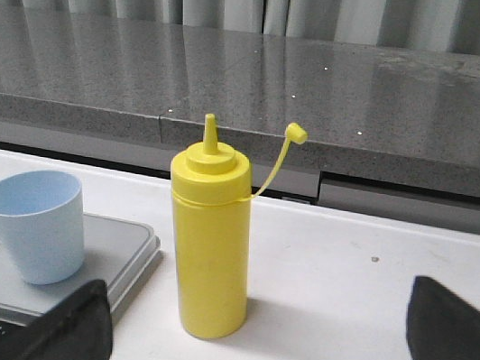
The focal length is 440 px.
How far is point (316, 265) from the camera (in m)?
0.496
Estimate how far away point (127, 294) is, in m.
0.440
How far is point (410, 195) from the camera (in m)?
0.582
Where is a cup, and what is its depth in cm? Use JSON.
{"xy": [33, 199], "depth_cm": 40.2}
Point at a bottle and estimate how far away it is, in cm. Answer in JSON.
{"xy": [212, 195], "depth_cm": 31.9}
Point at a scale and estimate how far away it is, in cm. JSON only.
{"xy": [122, 249], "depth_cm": 44.5}
